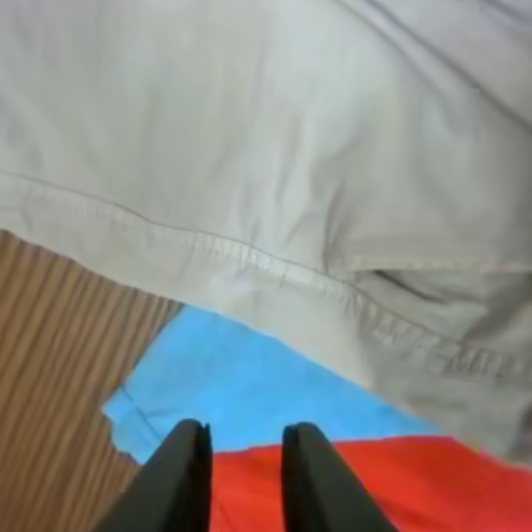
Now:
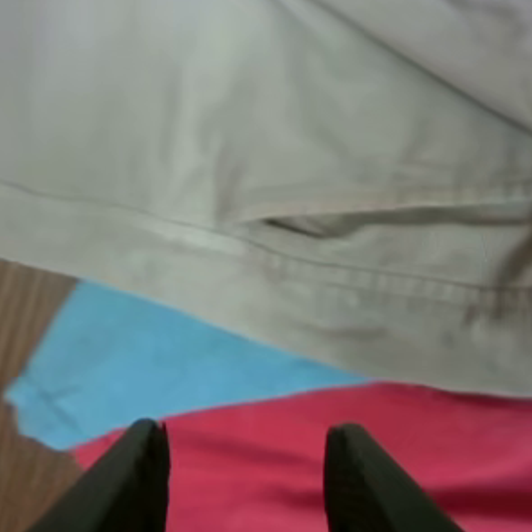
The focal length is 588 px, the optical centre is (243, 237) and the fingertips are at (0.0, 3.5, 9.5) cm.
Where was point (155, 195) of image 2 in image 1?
[266, 233]
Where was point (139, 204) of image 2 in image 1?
[249, 240]
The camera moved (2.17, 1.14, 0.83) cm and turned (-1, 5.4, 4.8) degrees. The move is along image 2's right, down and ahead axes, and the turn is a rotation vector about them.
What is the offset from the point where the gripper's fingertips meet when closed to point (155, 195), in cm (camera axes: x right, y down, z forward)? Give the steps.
Same point in image 1: (266, 233)
Lens distortion: small
Corrected for the turn = (266, 233) rotated by (1, -5.4, -4.8) degrees = (210, 223)
Disparity in x = 210 − 155 = 55 px
Pixels from centre = 210 − 243 = -33 px
Depth = (focal length × move right − pixels from centre × move ahead) ÷ disparity = (588 × 2.17 − (-33) × 0.83) ÷ 55 = (1275.96 − (-27.39)) ÷ 55 = 1303.35 ÷ 55 = 23.7 cm
Right of the camera = (x − centre x) × depth ÷ focal length = (155 − 243) × 23.7 ÷ 588 = -3.5 cm
Down from the camera = (y − centre y) × depth ÷ focal length = (195 − 237) × 23.7 ÷ 588 = -1.7 cm
Offset = (right, down, depth) − fingertips = (-3.5, -1.7, 23.7) − (0.0, 3.5, 9.5) = (-3.5, -5.2, 14.2) cm
Between the fingers? no
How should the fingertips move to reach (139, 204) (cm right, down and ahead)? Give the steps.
Same point in image 1: (249, 240)
Lens distortion: small
Corrected for the turn = (249, 240) rotated by (1, -5.4, -4.8) degrees = (193, 232)
Disparity in x = 193 − 139 = 54 px
Pixels from centre = 193 − 243 = -50 px
Depth = (focal length × move right − pixels from centre × move ahead) ÷ disparity = (588 × 2.17 − (-50) × 0.83) ÷ 54 = (1275.96 − (-41.5)) ÷ 54 = 1317.46 ÷ 54 = 24.4 cm
Right of the camera = (x − centre x) × depth ÷ focal length = (139 − 243) × 24.4 ÷ 588 = -4.3 cm
Down from the camera = (y − centre y) × depth ÷ focal length = (204 − 237) × 24.4 ÷ 588 = -1.4 cm
Offset = (right, down, depth) − fingertips = (-4.3, -1.4, 24.4) − (0.0, 3.5, 9.5) = (-4.3, -4.9, 14.9) cm
Between the fingers? no
